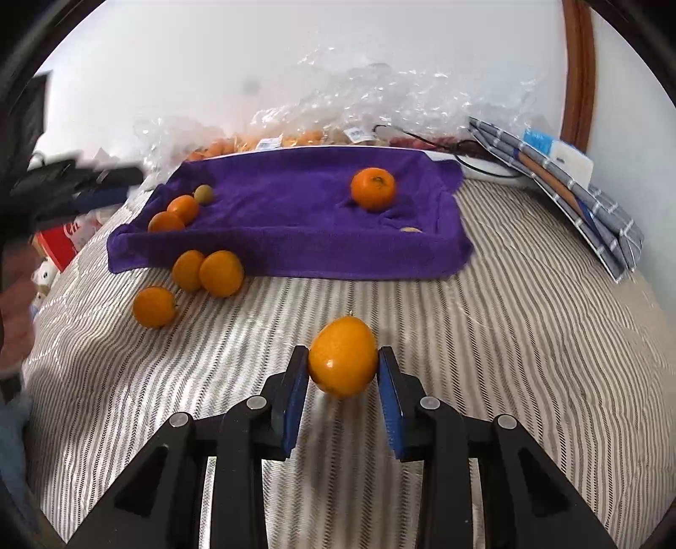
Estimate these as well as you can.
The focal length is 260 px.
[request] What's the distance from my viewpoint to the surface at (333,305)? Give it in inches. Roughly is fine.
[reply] I'd estimate 7 inches.
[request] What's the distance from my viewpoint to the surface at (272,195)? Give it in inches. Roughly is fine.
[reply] I'd estimate 11 inches.
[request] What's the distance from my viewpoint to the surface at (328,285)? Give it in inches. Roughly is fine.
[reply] I'd estimate 7 inches.
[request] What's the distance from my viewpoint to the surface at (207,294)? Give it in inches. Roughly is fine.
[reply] I'd estimate 7 inches.
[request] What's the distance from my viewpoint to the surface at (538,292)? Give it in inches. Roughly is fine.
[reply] I'd estimate 7 inches.
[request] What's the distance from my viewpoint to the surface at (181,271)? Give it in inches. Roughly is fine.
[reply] I'd estimate 7 inches.
